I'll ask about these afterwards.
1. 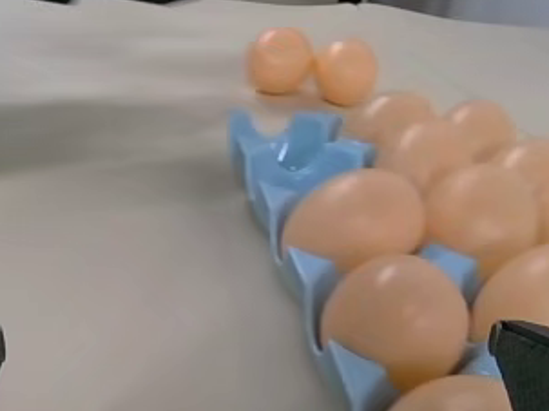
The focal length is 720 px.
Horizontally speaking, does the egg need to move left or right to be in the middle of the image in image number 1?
left
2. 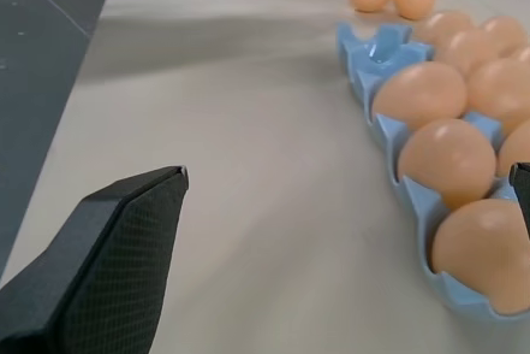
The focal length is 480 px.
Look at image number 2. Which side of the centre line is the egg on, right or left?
right
